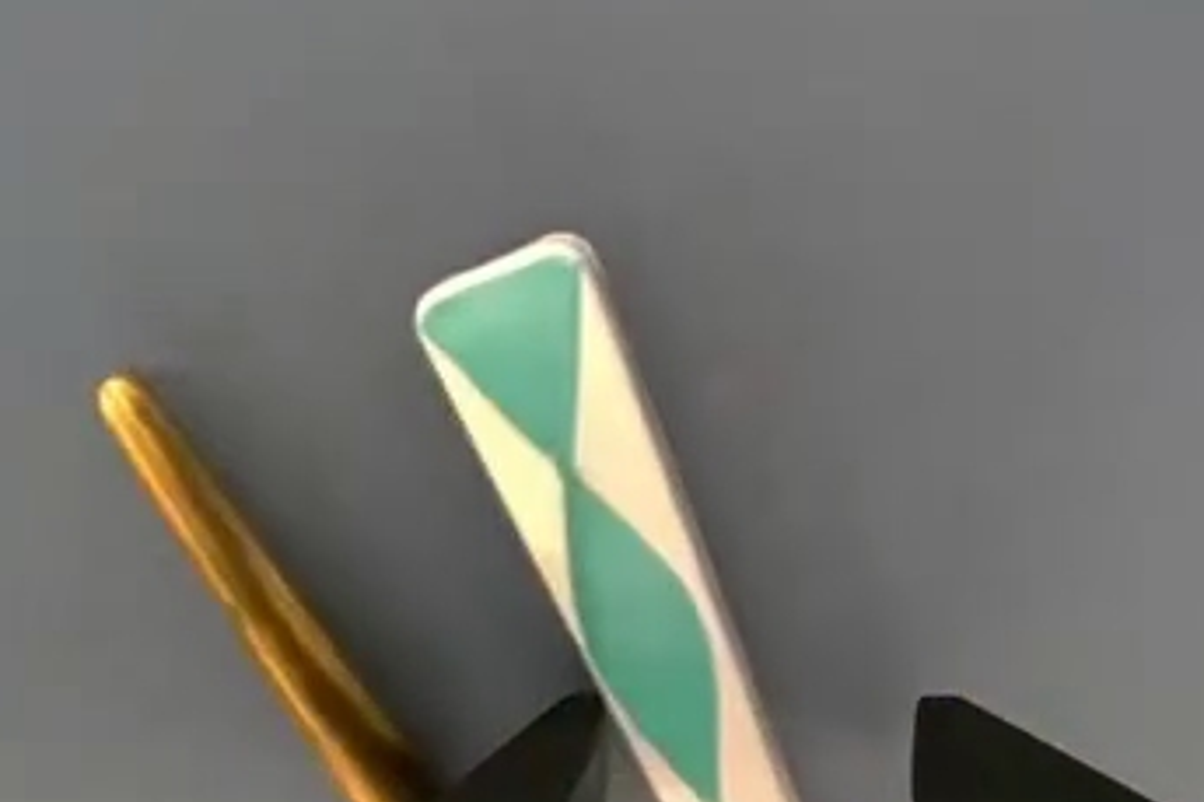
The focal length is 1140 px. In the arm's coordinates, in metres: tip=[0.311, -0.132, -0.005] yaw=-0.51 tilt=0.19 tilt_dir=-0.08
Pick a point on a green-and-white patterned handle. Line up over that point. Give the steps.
Green-and-white patterned handle: at (638, 551)
Spot straight below the gripper: (750, 732)
Gap right in the image ~ -0.011 m
Gap up in the image ~ 0.019 m
Image right, in the arm's axes = (cos(yaw), sin(yaw)) = (cos(-0.51), sin(-0.51)) = (0.873, -0.488)
Image up, in the arm's axes = (-sin(yaw), cos(yaw)) = (0.488, 0.873)
Move = gap right * image right + gap up * image up = -0.011 * (0.873, -0.488) + 0.019 * (0.488, 0.873) = (0.000, 0.022) m
Goal = tip + move = (0.311, -0.132) + (0.000, 0.022) = (0.311, -0.110) m
Length of the move = sqrt(0.000**2 + 0.022**2) = 0.022 m
Lined up already (within 0.02 m)? 0.022 >= 0.02, so no
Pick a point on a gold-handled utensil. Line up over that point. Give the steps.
Gold-handled utensil: at (239, 576)
Spot straight below the gripper: (750, 732)
Gap right in the image ~ -0.047 m
Gap up in the image ~ 0.018 m
Image right, in the arm's axes = (cos(yaw), sin(yaw)) = (cos(-0.51), sin(-0.51)) = (0.873, -0.488)
Image up, in the arm's axes = (-sin(yaw), cos(yaw)) = (0.488, 0.873)
Move = gap right * image right + gap up * image up = -0.047 * (0.873, -0.488) + 0.018 * (0.488, 0.873) = (-0.032, 0.039) m
Goal = tip + move = (0.311, -0.132) + (-0.032, 0.039) = (0.279, -0.093) m
Length of the move = sqrt((-0.032)**2 + 0.039**2) = 0.050 m
Lined up already (within 0.02 m)? 0.050 >= 0.02, so no
